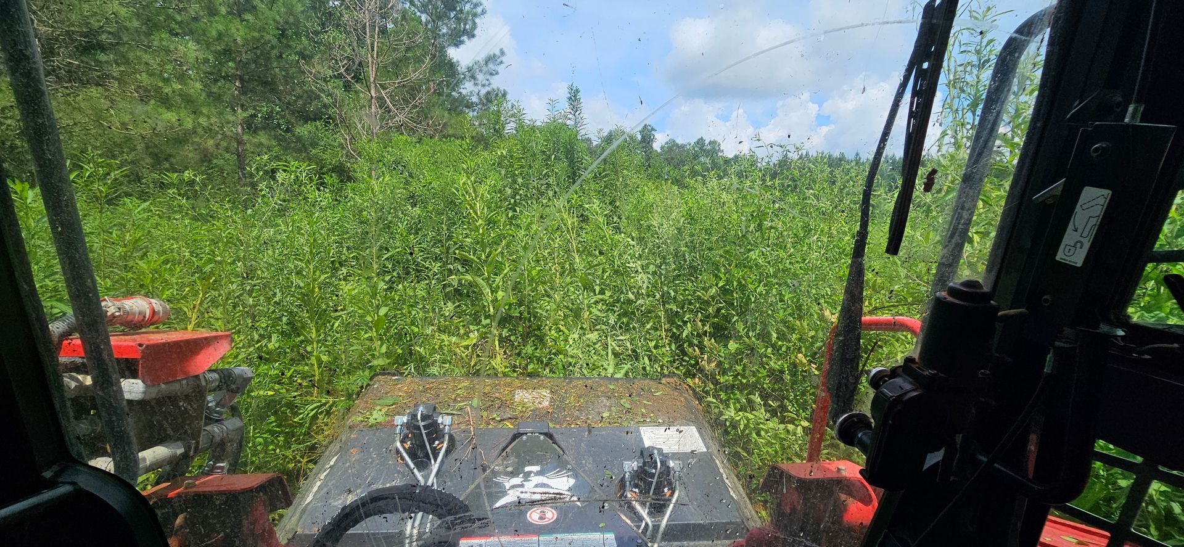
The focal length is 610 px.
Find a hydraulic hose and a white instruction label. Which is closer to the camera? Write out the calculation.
Hydraulic hose: pixel (116, 316), depth ≈ 113.1 cm
White instruction label: pixel (1082, 225), depth ≈ 81.8 cm
Depths: 81.8 < 113.1
Answer: white instruction label
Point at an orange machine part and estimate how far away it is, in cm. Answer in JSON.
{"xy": [161, 352], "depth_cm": 115.2}
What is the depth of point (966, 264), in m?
1.00
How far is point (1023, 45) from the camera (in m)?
0.92
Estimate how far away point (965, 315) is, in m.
0.85
